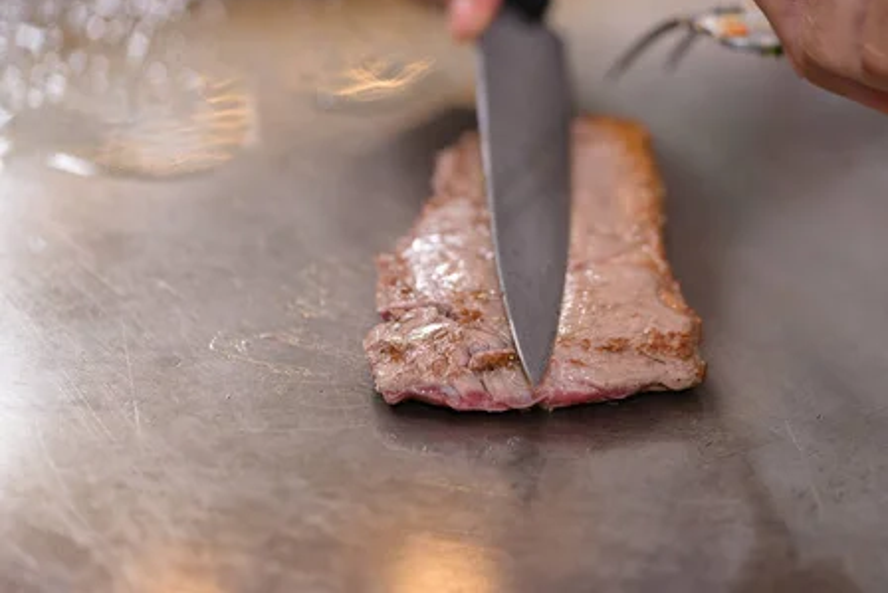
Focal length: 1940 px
breadth of the seared steak at (595,306) ... 10.9 cm
lens-to-seared steak at (595,306) distance ... 74.1 cm
depth to the chef's knife at (526,163) ... 80.2 cm
d(the chef's knife at (526,163), the seared steak at (595,306)) ... 8.8 cm
